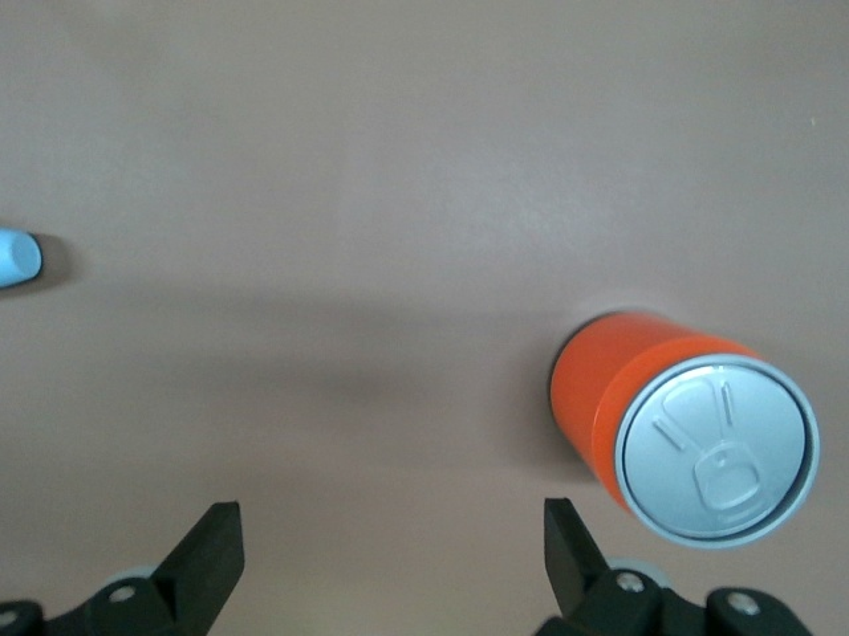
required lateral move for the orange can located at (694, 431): Right
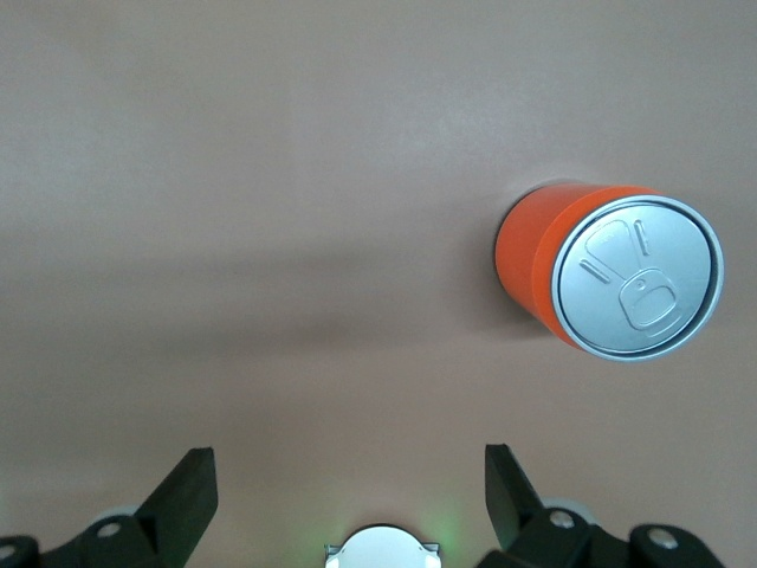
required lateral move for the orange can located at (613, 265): Right
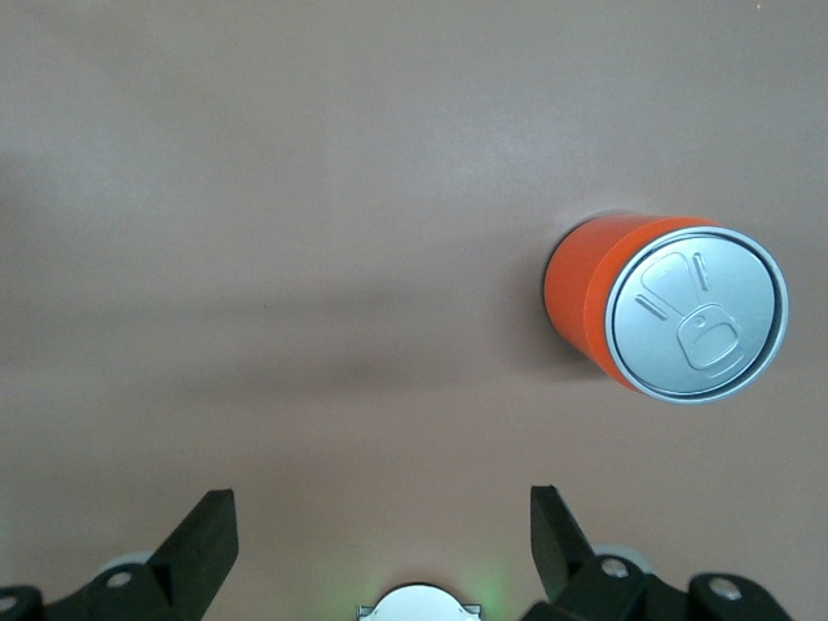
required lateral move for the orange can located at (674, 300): Right
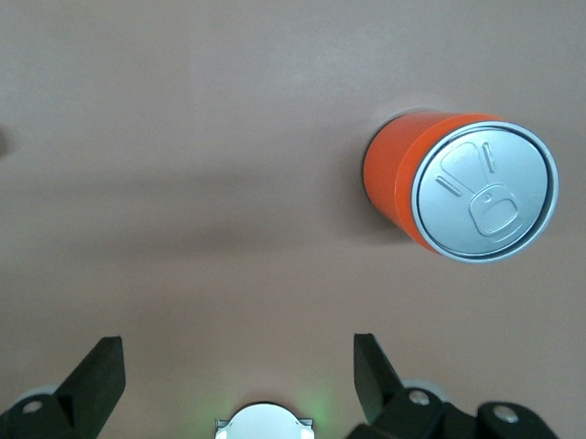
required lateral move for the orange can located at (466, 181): Right
